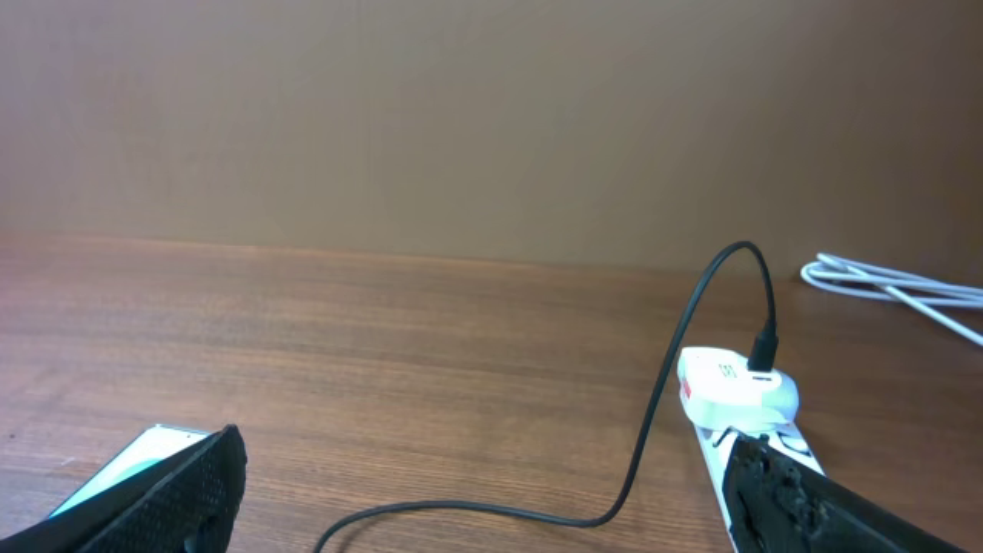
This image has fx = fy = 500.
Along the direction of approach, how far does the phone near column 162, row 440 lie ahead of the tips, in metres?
0.187m.
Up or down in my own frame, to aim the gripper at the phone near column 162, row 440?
Down.
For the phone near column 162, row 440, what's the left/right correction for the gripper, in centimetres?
Left by 22.3cm.
